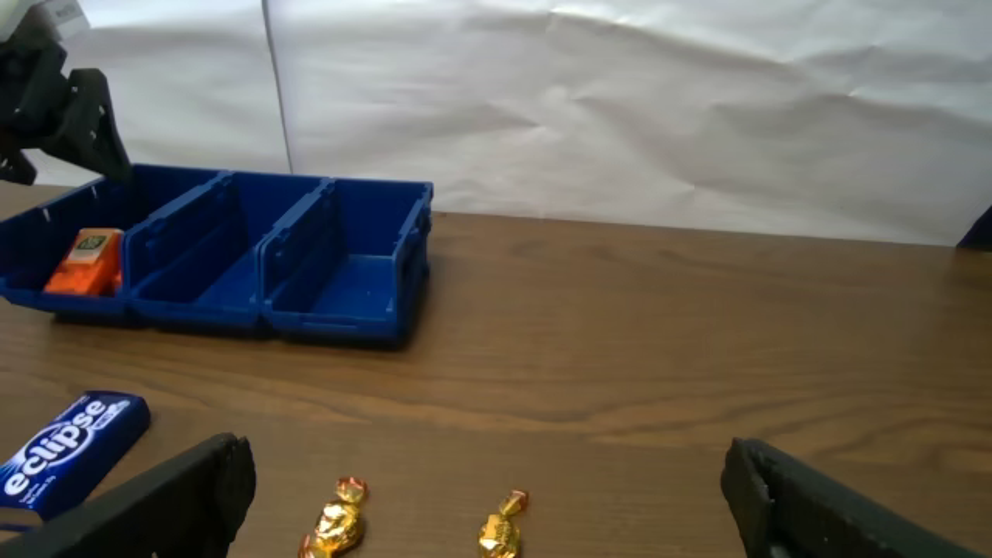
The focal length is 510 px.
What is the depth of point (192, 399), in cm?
33.6
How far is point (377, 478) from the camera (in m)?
0.29
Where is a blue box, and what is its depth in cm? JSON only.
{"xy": [264, 253], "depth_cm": 35.8}
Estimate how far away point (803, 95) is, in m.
0.53
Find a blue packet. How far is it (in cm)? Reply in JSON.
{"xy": [59, 465], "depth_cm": 25.4}
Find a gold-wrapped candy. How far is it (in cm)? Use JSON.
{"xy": [338, 527], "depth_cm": 25.3}
